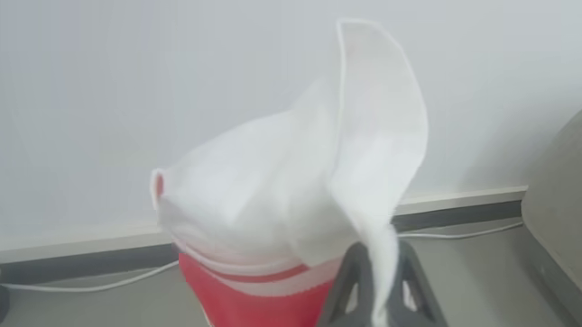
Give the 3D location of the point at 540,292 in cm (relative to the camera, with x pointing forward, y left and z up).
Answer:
(65.6, -41.8, -21.5)

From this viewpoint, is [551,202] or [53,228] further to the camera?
[53,228]

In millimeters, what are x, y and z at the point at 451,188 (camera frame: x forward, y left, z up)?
(765, -292, -43)

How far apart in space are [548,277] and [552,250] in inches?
2.69

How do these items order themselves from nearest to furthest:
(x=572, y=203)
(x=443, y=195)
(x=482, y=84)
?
1. (x=572, y=203)
2. (x=482, y=84)
3. (x=443, y=195)

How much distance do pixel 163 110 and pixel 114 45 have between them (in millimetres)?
90

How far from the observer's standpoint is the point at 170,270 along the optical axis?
72.3 cm

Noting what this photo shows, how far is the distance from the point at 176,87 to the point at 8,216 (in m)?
0.293

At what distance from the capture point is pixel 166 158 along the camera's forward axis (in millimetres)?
640

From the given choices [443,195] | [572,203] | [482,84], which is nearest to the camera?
[572,203]

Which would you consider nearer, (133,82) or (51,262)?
(133,82)

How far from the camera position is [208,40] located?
0.560 m

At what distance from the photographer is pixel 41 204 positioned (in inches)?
25.68

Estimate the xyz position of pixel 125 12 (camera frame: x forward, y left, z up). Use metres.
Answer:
(0.532, 0.170, 0.159)

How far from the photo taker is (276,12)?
0.552 metres

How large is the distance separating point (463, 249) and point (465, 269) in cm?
5.3

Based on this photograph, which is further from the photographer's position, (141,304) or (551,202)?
(141,304)

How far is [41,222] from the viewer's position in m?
0.670

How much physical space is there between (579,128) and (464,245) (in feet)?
1.000

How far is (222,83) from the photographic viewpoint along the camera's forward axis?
1.939ft

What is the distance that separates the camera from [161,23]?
543mm

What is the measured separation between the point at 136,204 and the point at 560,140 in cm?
61.7

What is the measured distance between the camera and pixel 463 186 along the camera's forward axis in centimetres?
76.5
